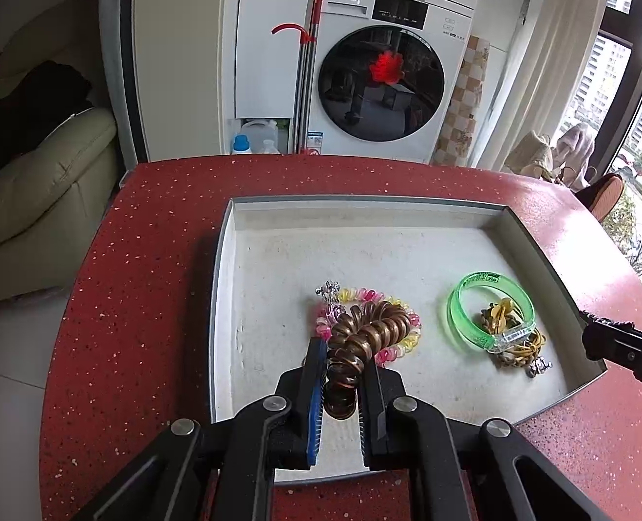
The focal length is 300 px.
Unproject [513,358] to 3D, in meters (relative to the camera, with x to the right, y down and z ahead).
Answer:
(0.144, 0.074, 0.185)

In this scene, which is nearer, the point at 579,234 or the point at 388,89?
the point at 579,234

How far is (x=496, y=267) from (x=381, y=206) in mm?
131

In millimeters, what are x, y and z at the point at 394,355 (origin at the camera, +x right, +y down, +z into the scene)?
(46, 60, 180)

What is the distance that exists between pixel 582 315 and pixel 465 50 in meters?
1.157

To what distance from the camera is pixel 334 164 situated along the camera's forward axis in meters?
0.368

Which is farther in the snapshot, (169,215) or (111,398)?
(169,215)

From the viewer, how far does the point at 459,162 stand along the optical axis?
1.295m

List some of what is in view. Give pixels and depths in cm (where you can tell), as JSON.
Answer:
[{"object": "grey tray", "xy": [222, 305], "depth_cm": 19.2}, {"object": "bronze coil band", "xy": [363, 332]}, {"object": "tangled yellow chain", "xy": [516, 350]}, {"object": "red counter", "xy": [153, 238], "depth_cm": 25.6}]

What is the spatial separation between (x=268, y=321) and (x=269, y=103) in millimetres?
1074

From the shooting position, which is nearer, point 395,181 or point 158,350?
point 158,350

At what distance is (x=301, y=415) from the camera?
73 mm

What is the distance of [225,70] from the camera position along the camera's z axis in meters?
0.766

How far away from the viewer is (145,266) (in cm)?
23.3

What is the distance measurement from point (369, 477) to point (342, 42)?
1.142 metres

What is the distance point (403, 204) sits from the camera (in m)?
0.269

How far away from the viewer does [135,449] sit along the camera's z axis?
0.134 metres

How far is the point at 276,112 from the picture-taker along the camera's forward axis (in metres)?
1.077
